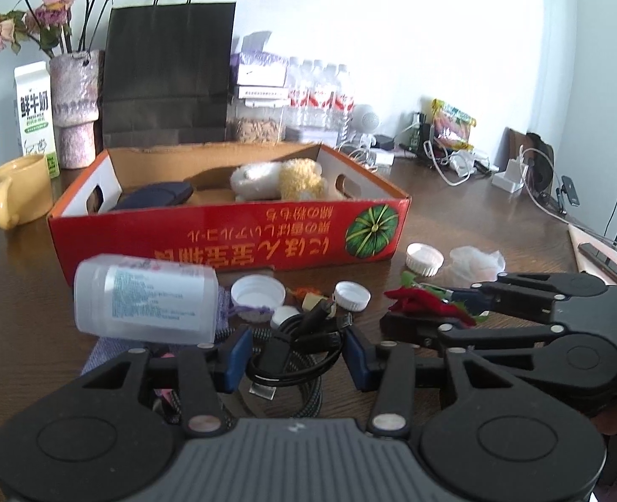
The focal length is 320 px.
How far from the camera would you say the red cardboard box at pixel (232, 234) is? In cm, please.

24.3

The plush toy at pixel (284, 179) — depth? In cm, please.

37.9

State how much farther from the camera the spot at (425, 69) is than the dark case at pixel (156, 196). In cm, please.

45.9

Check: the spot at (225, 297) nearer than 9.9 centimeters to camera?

no

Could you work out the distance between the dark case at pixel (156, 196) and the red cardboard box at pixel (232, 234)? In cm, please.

13.2

